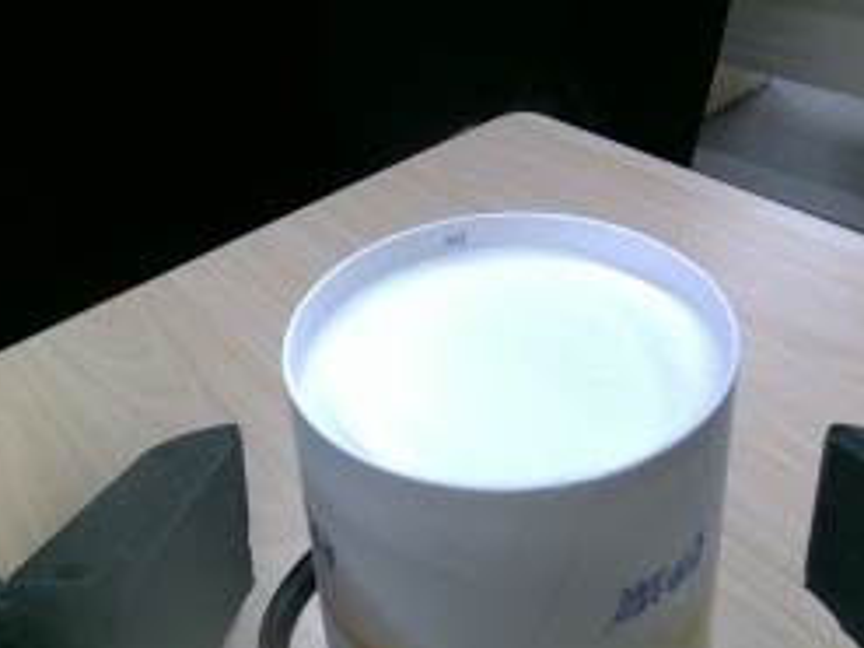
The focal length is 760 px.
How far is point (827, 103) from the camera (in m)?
2.04
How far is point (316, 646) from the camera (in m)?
0.28
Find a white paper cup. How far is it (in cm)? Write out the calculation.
Position in the image: (508, 355)
Edges: (313, 527), (718, 527)
Size in the image = 718 - 313 = 405 px
Real size ≈ 5.2 cm
Distance from the camera = focal length × real size / size in the image = 760 × 5.2 / 405 = 9.8 cm
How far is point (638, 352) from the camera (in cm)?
9.8
